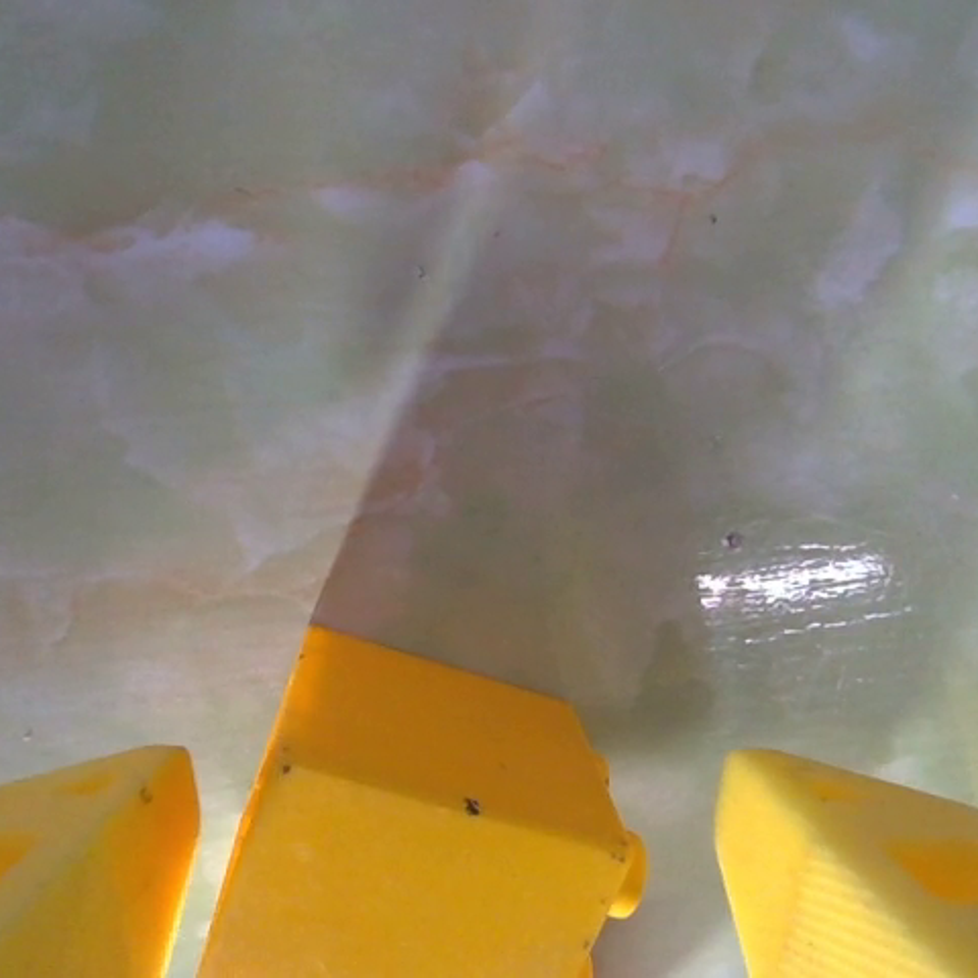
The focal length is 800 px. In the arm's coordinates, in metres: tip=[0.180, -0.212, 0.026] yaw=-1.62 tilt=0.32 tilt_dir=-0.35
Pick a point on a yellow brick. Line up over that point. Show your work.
Yellow brick: pixel (426, 816)
Where the gripper would land: (455, 738)
Error right in the picture ≈ -0.005 m
Error up in the picture ≈ 0.001 m
Picture right, in the arm's axes = (cos(yaw), sin(yaw)) = (cos(-1.62), sin(-1.62)) = (-0.049, -0.999)
Picture up, in the arm's axes = (-sin(yaw), cos(yaw)) = (0.999, -0.049)
Move = error right * picture right + error up * picture up = -0.005 * (-0.049, -0.999) + 0.001 * (0.999, -0.049) = (0.001, 0.005) m
New position = tip + move = (0.180, -0.212) + (0.001, 0.005) = (0.181, -0.207) m
Distance to move = sqrt(0.001^2 + 0.005^2) = 0.005 m
Already lined up (within 0.02 m)? 0.005 < 0.02, so yes
